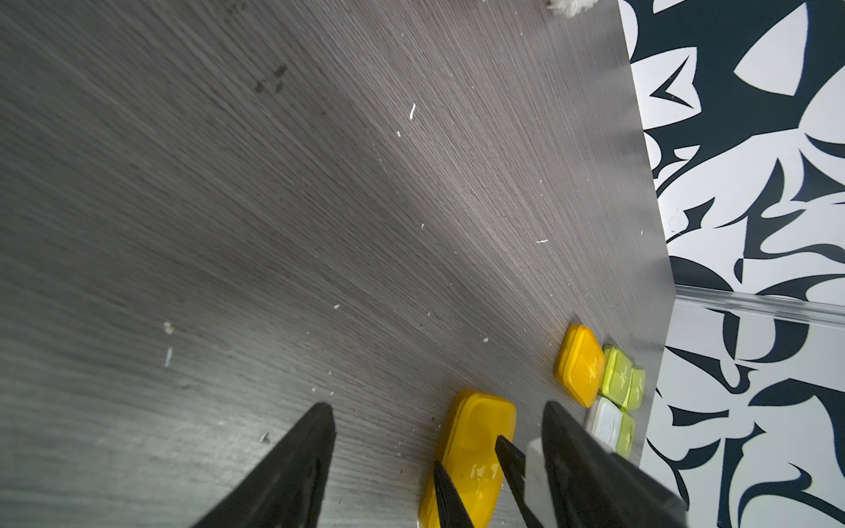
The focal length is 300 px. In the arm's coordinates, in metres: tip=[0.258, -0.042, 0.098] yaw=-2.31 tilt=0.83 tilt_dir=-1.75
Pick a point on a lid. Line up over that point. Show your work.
Lid: at (579, 367)
Where the gripper would land: (324, 350)
Offset right in the image ~ 0.290 m
Offset up in the image ~ -0.089 m
Image right, in the arm's axes = (cos(yaw), sin(yaw)) = (cos(-2.31), sin(-2.31)) = (-0.674, -0.739)
Image up, in the arm's axes = (-sin(yaw), cos(yaw)) = (0.739, -0.674)
Move = offset right * image right + offset up * image up = 0.290 * (-0.674, -0.739) + (-0.089) * (0.739, -0.674) = (-0.261, -0.154) m
Target = tip + move = (0.258, -0.042) + (-0.261, -0.154) = (-0.003, -0.196) m
Length of the move = sqrt((-0.261)**2 + (-0.154)**2) = 0.303 m
Lined up already (within 0.02 m)? 0.303 >= 0.02, so no
